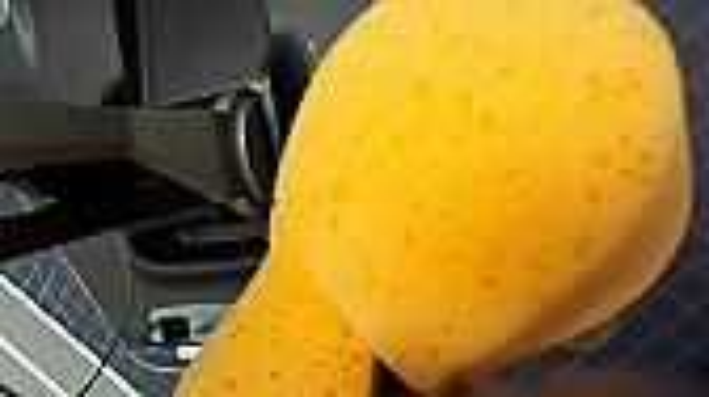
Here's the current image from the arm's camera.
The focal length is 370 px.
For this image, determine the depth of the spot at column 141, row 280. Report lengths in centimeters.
around 43.8 centimeters
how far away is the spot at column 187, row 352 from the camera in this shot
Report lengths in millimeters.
around 413 millimeters
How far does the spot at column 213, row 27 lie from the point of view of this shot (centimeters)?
around 42.3 centimeters
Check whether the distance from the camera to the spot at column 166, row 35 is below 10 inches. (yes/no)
no
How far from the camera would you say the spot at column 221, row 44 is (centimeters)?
around 42.1 centimeters
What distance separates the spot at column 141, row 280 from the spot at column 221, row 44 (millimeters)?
around 293 millimeters
